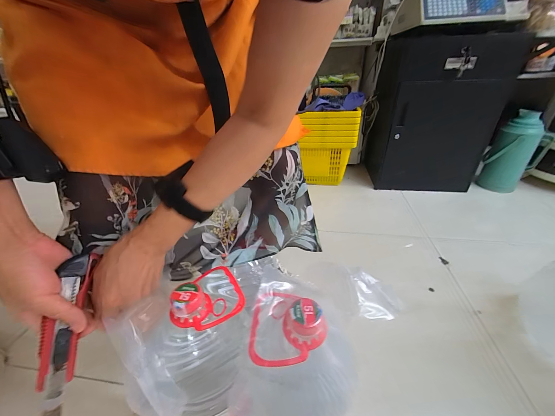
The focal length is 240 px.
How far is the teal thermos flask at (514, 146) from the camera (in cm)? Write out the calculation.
Opposite edges: (535, 110), (490, 191)
Physical size ~ 41.8 cm
Apparent size = sqrt((535 - 490)**2 + (191 - 110)**2) = 93 px
Distance from the camera = focal length * physical size / apparent size = 240 * 41.8 / 93 = 107.9 cm
